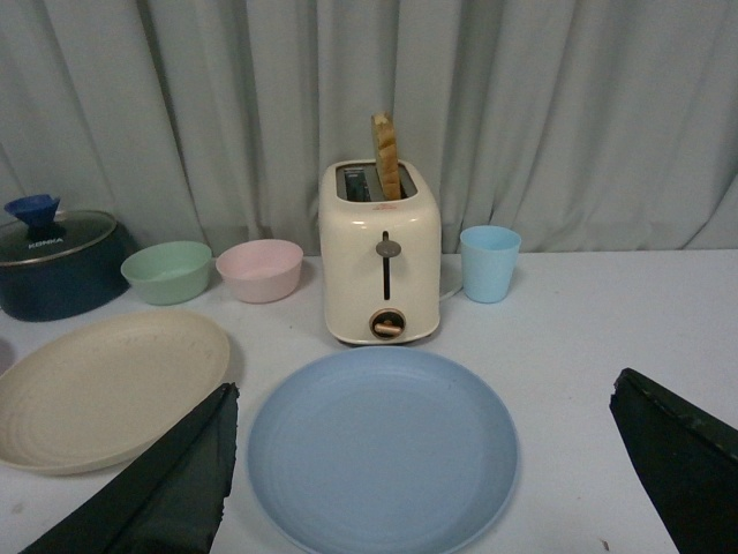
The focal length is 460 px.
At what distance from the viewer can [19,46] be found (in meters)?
0.535

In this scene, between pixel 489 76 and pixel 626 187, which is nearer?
pixel 489 76

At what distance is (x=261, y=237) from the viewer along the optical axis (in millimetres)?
686

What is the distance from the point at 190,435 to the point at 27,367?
508 millimetres

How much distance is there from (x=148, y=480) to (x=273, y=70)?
22.20 inches

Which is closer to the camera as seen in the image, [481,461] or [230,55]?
[481,461]

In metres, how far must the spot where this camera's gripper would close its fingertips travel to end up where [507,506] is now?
0.308

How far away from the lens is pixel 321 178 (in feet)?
2.066

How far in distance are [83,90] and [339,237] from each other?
0.391 metres

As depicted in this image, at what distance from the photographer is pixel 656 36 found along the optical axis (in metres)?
0.536

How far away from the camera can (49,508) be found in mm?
357

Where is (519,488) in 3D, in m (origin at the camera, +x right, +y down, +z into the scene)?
(0.120, 0.165, 0.365)

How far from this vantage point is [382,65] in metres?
0.564

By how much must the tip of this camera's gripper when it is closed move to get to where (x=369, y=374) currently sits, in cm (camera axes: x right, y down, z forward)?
(-0.8, 7.1, 36.7)

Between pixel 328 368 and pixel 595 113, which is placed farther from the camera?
pixel 595 113

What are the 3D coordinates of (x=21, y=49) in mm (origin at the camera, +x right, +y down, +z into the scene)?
(-410, -275, 537)

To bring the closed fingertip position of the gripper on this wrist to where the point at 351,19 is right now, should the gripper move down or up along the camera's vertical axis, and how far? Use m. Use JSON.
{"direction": "up", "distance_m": 0.328}

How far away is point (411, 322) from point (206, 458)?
421mm

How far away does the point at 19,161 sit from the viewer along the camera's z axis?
615mm

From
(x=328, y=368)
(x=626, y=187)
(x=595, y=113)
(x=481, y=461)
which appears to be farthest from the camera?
(x=626, y=187)

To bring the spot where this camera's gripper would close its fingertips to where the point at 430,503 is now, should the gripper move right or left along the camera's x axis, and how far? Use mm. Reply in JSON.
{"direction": "right", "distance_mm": 39}

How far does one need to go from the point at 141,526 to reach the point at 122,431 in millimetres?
409

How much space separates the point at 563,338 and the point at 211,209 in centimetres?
50.6

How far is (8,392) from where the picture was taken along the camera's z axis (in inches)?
17.36

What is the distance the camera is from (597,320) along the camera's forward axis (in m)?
0.563

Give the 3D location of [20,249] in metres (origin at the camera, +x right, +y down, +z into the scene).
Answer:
(-0.422, -0.040, 0.549)

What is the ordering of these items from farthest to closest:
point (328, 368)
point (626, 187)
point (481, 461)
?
point (626, 187) → point (328, 368) → point (481, 461)
